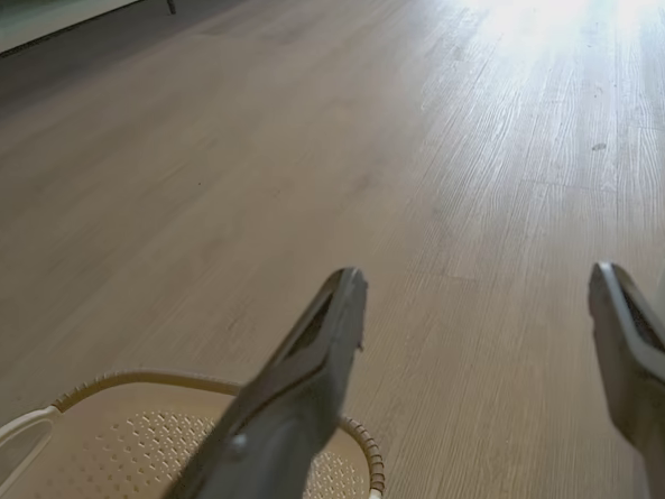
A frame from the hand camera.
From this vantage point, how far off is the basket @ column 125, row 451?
It's roughly 0.553 m from the lens.
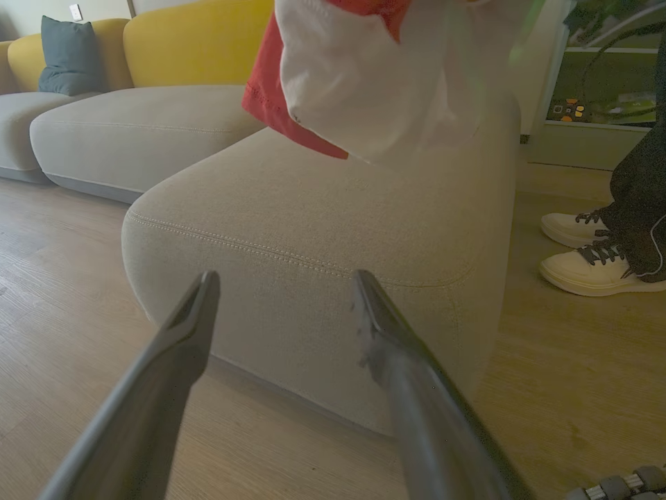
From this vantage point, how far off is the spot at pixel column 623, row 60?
It's roughly 1.291 m from the lens.
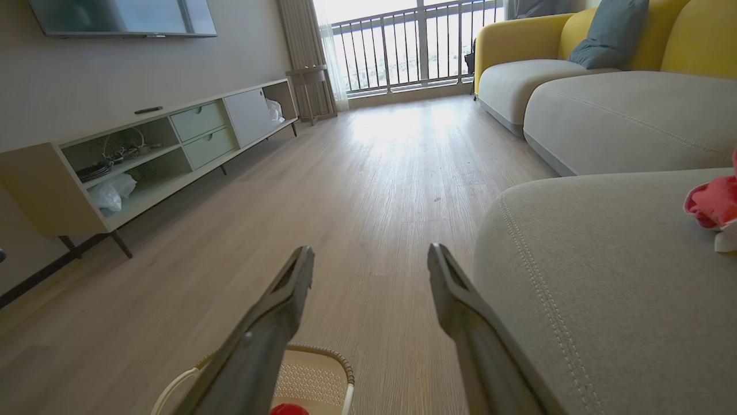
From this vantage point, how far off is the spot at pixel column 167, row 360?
It's roughly 0.711 m from the lens.
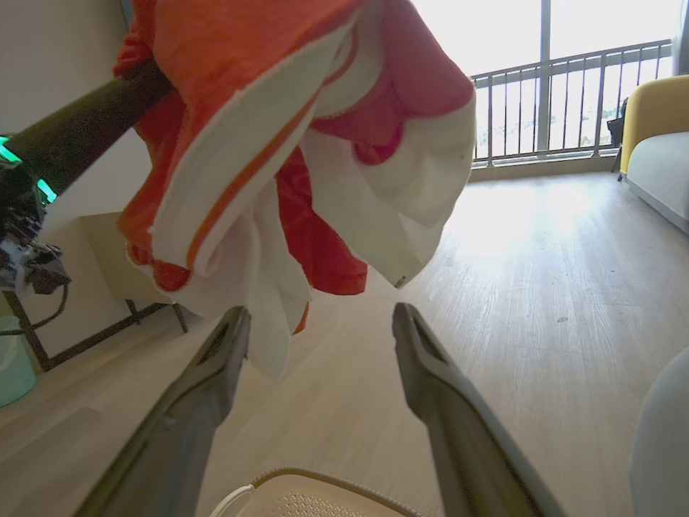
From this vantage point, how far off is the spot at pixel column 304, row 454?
It's roughly 0.741 m from the lens.
